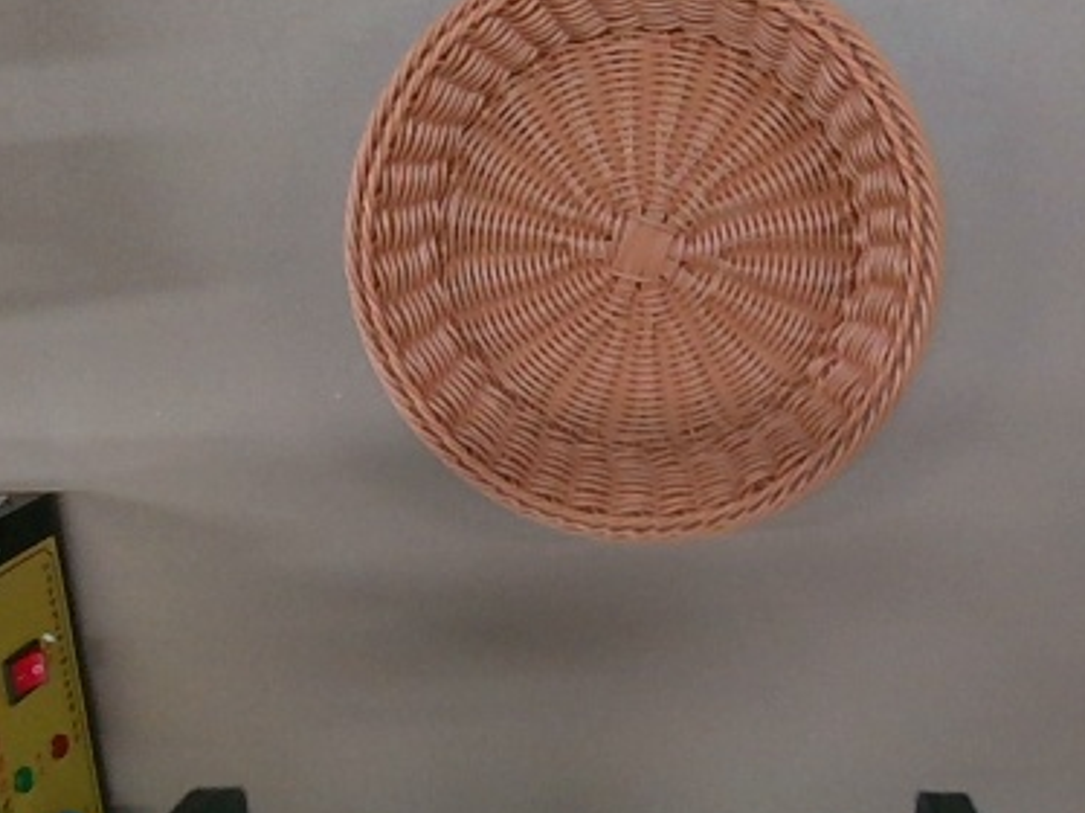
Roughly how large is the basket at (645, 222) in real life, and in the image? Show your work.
True span ≈ 28.8 cm
Opposite edges: (433, 27), (854, 448)
Apparent span = √((854 − 433)² + (448 − 27)²) = 595 px
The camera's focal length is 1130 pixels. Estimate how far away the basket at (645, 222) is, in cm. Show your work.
Depth = focal length × true span / apparent span = 1130 × 28.8 / 595 = 54.7 cm
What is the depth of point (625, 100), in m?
0.573
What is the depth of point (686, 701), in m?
0.671
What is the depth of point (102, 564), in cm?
65.7
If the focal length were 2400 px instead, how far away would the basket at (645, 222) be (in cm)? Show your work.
Depth = focal length × true span / apparent span = 2400 × 28.8 / 595 = 116.2 cm
